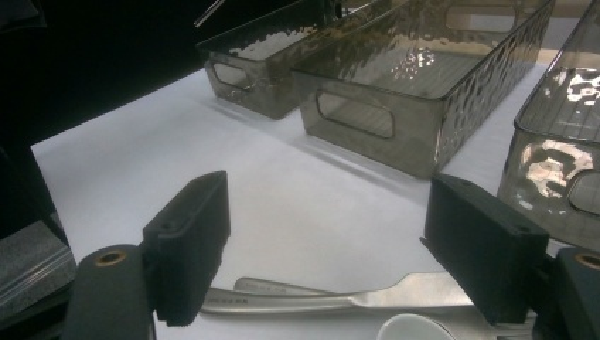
Does the camera see the knife at (395,293) at a greater distance than the spot at pixel (188,234)? Reply YES or NO.
YES
In the actual world, the spot at pixel (362,269) is how far from the knife at (395,293)? Roughly is fine.
34 millimeters
Report the depth value at the spot at pixel (160,174). Roughly is fine.
339 millimeters
Ranking the spot at pixel (497,291) and the spot at pixel (528,101) by distance from the camera, which comes out farther?
the spot at pixel (528,101)
The spot at pixel (453,153) closer than the spot at pixel (362,269)? Reply YES or NO.
NO
Find the depth of the spot at pixel (411,146). Roughly is fine.
245 millimeters
